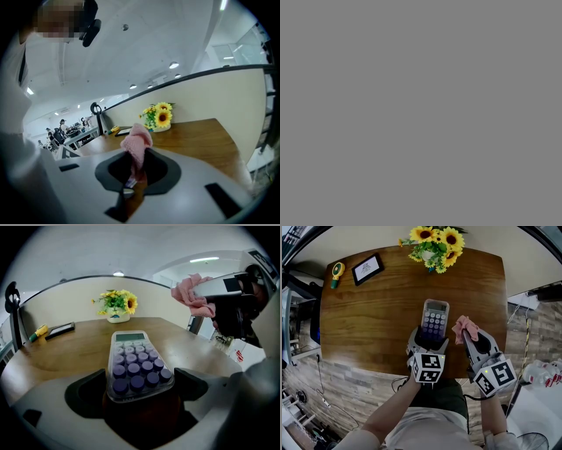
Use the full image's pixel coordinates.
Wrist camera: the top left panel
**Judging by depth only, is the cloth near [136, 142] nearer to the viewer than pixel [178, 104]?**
yes

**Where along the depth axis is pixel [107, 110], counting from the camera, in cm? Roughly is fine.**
Depth: 88 cm.

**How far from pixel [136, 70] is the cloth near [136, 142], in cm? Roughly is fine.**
Somewhere around 514 cm.

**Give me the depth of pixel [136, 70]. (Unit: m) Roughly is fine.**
4.18 m from the camera.

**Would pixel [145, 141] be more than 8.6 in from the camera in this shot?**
no

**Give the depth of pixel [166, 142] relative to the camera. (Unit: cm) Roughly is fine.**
28 cm from the camera.

